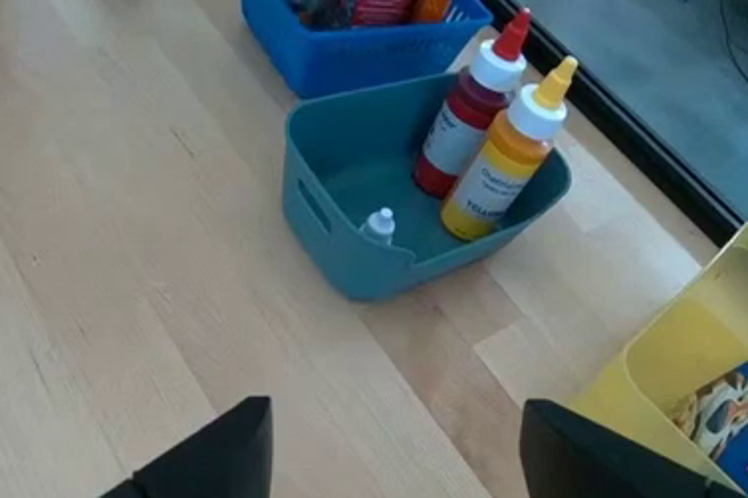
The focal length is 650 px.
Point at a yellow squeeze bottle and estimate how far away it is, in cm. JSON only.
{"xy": [526, 125], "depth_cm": 32.9}
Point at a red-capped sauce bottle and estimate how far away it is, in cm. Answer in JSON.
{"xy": [477, 100], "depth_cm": 35.2}
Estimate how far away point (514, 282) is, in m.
0.392
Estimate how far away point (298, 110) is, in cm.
32.8
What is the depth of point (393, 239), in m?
0.382
